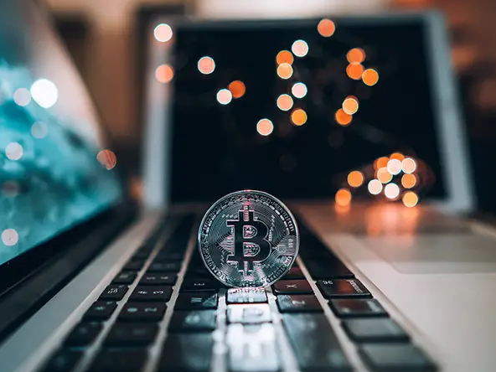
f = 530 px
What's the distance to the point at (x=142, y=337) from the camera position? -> Approx. 164 mm.
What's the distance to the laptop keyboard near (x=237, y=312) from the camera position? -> Approx. 187 mm.
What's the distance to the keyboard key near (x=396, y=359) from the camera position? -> Approx. 151 mm.
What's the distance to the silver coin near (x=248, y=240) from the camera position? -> Approx. 225 mm.
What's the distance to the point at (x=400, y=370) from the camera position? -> Approx. 148 mm.
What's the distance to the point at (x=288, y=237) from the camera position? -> Approx. 224 mm.
